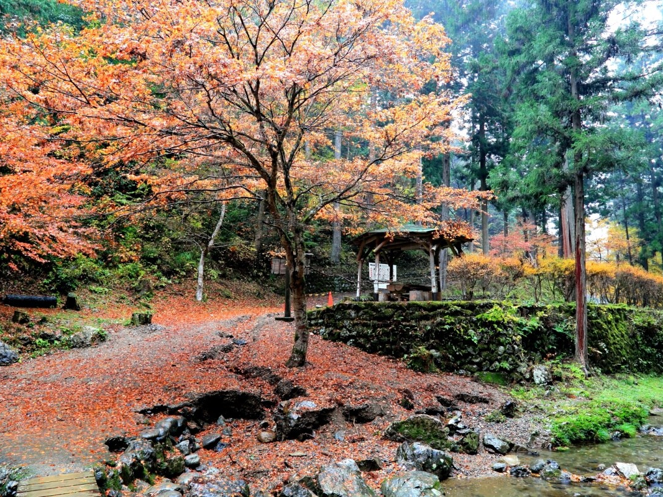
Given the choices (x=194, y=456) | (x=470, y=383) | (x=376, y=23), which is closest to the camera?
(x=194, y=456)

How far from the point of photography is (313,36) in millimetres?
6259

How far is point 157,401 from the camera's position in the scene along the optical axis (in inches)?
237

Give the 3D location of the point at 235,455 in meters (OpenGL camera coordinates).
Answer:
(-1.21, -2.62, -5.09)

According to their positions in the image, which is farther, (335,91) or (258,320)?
(258,320)

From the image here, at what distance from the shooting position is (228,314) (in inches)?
585

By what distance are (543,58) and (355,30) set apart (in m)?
8.41

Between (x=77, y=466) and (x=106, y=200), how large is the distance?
13.9 ft

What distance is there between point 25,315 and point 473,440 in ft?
32.9

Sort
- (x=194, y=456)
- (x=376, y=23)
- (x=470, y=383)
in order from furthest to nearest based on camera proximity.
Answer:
(x=470, y=383)
(x=376, y=23)
(x=194, y=456)

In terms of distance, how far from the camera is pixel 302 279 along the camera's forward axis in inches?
299

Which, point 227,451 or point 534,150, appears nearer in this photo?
point 227,451

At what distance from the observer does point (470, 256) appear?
599 inches

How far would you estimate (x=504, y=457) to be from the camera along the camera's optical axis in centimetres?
543

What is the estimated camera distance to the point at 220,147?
311 inches

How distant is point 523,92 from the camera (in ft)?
47.1

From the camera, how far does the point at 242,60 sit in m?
6.19

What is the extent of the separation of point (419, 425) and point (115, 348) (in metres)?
6.96

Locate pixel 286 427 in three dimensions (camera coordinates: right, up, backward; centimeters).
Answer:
(-63, -253, -564)

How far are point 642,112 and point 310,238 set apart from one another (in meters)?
25.1

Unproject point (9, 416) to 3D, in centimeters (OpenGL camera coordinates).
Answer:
(-415, -217, -532)

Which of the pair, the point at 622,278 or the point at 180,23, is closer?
the point at 180,23

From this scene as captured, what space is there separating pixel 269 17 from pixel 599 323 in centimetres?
1091
